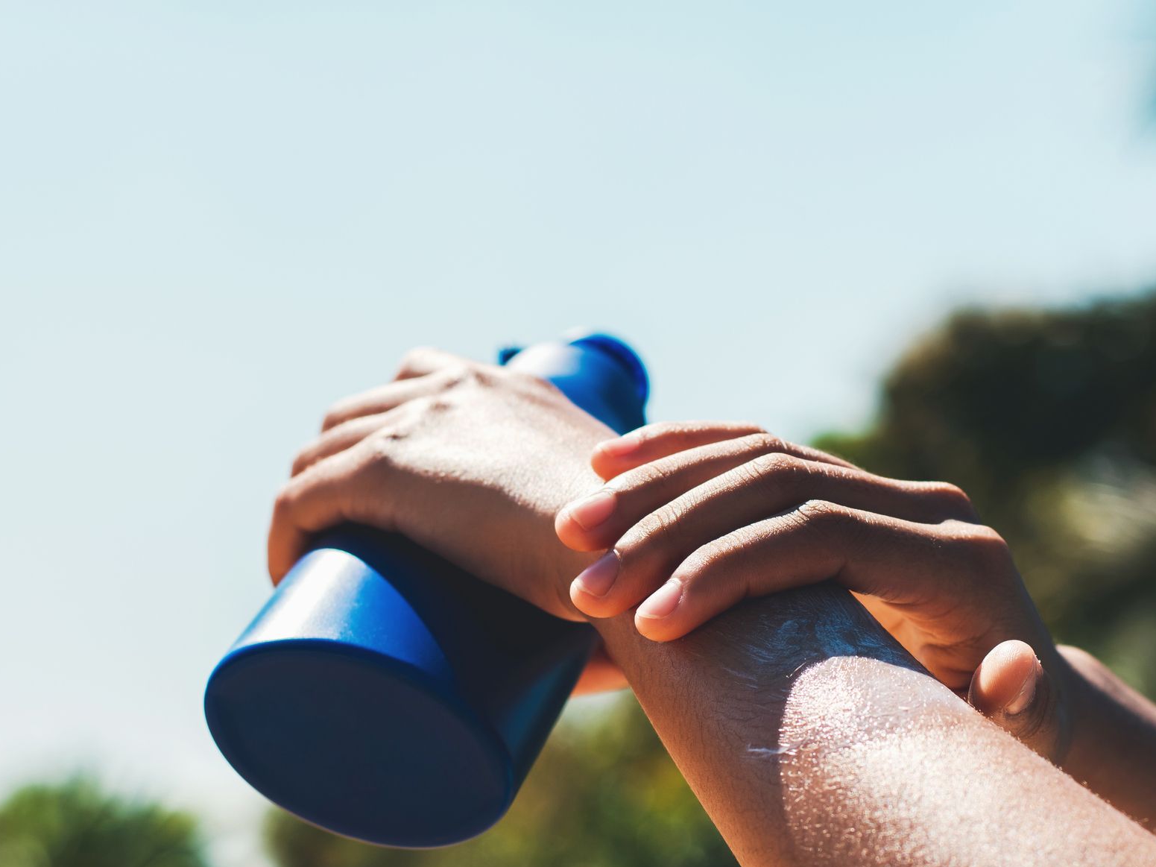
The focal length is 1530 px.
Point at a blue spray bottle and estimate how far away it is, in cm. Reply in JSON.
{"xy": [409, 666], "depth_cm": 39.5}
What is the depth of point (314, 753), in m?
0.43
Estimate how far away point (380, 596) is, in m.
0.41
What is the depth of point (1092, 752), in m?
0.46
